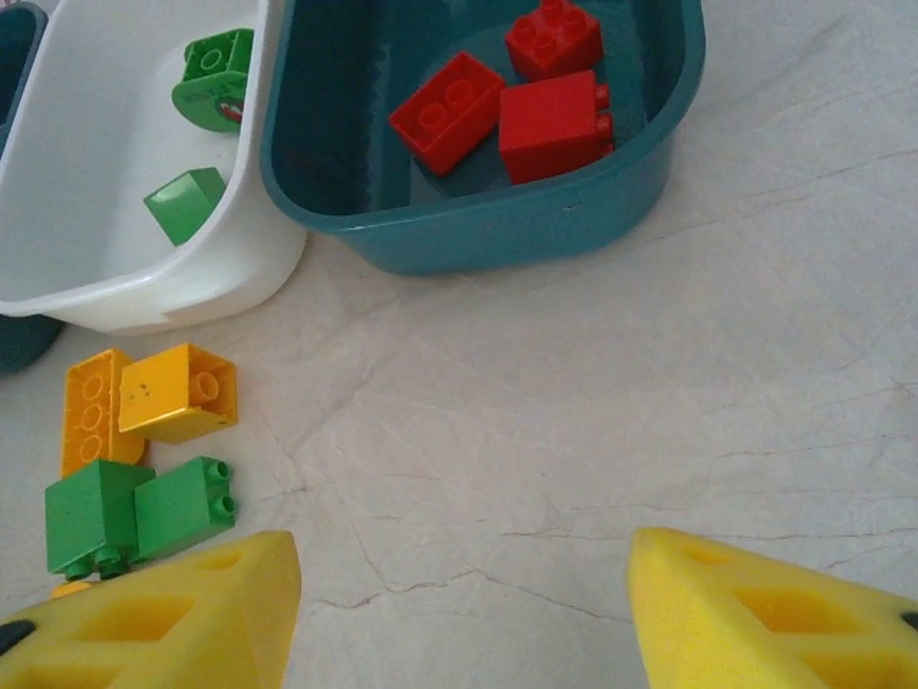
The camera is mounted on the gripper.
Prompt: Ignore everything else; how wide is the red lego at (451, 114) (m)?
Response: 0.050 m

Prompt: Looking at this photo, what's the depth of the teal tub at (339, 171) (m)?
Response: 0.263 m

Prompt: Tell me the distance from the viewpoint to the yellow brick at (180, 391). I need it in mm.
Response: 241 mm

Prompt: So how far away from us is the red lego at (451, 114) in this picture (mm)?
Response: 253 mm

